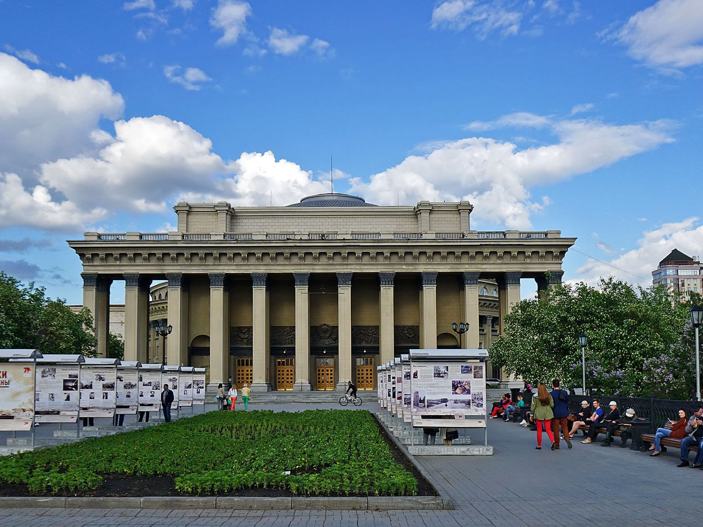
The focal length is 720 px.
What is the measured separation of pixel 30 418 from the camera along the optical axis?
58.0ft

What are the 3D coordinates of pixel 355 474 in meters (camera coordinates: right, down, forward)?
(0.07, 3.50, 12.02)

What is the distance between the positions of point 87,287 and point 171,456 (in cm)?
4653

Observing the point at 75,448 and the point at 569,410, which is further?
the point at 569,410

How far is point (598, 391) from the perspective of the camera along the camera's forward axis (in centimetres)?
3283

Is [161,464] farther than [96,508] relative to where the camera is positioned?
Yes

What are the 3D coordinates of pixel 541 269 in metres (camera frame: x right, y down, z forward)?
(15.30, 0.45, 58.26)

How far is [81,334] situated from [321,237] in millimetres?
20895

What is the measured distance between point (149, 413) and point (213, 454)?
17731 mm

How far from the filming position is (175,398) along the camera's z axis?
1241 inches

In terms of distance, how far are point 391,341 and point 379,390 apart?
2132cm

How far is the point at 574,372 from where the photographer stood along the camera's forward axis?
33048 millimetres

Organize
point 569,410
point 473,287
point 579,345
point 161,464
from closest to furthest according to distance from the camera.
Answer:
point 161,464
point 569,410
point 579,345
point 473,287

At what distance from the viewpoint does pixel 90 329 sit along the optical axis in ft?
178

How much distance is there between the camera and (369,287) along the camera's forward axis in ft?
207

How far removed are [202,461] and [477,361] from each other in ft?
23.7

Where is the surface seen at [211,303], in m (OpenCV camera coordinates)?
(-11.19, 3.18, 57.95)

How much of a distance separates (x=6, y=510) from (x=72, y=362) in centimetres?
855

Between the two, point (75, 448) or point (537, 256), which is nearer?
point (75, 448)

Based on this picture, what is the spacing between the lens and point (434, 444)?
58.7ft

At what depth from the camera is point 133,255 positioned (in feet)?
191

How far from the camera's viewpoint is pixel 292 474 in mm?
12728

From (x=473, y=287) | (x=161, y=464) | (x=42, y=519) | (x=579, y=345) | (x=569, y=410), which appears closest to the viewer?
(x=42, y=519)
